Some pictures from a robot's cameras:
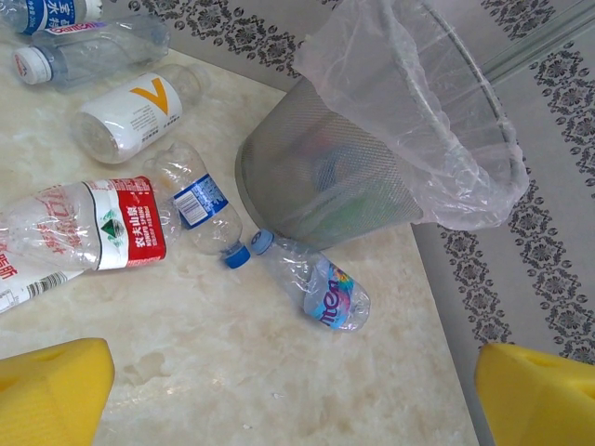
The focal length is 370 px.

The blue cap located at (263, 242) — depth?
45.4 centimetres.

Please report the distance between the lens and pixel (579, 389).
6.8 centimetres.

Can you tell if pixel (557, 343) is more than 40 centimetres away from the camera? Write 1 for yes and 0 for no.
1

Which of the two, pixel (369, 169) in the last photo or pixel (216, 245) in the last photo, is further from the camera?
Pixel (216, 245) in the last photo.

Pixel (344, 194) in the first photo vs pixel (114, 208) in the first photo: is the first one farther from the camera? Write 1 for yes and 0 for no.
1

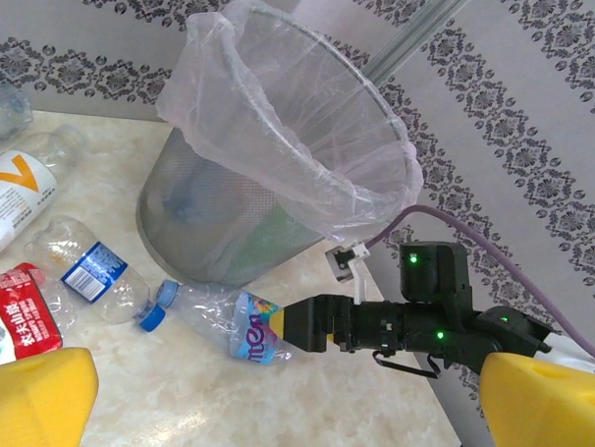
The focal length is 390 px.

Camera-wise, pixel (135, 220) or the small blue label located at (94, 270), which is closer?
The small blue label located at (94, 270).

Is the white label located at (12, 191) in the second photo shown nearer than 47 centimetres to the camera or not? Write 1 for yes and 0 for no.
1

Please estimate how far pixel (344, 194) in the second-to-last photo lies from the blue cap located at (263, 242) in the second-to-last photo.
11.8 centimetres.

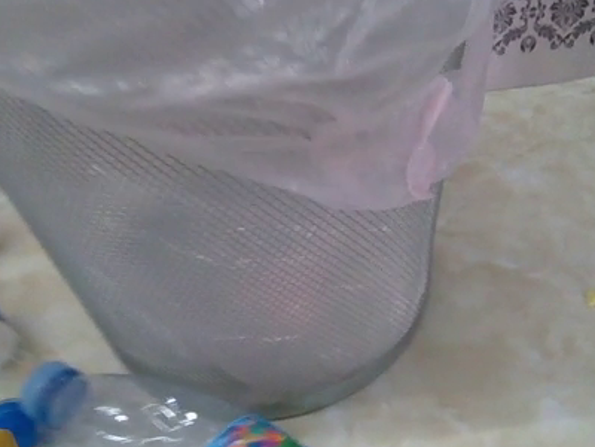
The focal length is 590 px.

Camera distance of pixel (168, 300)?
25.6 centimetres.

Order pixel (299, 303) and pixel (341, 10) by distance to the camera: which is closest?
Pixel (341, 10).

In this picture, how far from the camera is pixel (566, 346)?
32.6 centimetres.

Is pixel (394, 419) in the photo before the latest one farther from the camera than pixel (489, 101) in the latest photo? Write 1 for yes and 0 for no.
1

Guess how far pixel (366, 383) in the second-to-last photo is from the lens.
62.7 centimetres.

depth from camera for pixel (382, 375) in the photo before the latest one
66.0 centimetres.

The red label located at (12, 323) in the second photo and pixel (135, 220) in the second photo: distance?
21.4 centimetres.

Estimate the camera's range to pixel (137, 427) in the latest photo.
28.3 centimetres.

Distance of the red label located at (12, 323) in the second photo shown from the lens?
32.0 centimetres.

